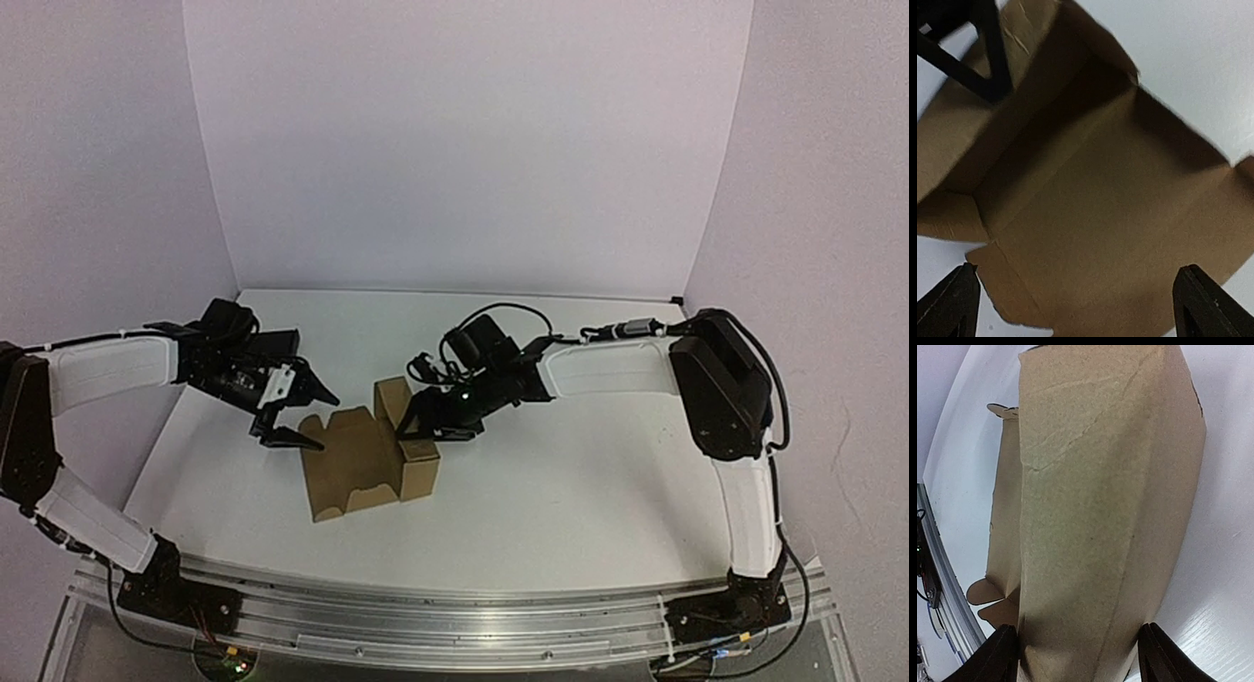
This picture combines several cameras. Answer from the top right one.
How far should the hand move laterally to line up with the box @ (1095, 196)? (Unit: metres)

right: 0.013 metres

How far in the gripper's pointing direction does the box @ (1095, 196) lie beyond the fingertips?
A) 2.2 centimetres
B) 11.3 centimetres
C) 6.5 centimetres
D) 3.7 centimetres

B

